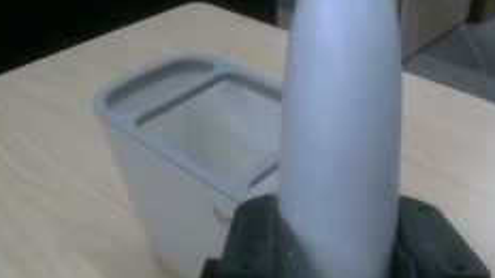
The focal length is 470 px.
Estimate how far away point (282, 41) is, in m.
0.539
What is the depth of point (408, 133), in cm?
40.2
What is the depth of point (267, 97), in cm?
25.3
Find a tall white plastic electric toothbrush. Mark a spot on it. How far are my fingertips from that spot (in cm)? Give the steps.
Where the fingertips would meet: at (326, 228), depth ~ 11.2 cm
Tall white plastic electric toothbrush: at (338, 182), depth ~ 8.6 cm
Ahead = object depth - fingertip depth = 8.6 - 11.2 = -2.6 cm
Right of the fingertips ~ 0.0 cm
Down from the fingertips ~ -1.0 cm
Total distance = sqrt(ahead**2 + right**2 + down**2) = sqrt((-2.6)**2 + 0.0**2 + (-1.0)**2) = 2.8 cm
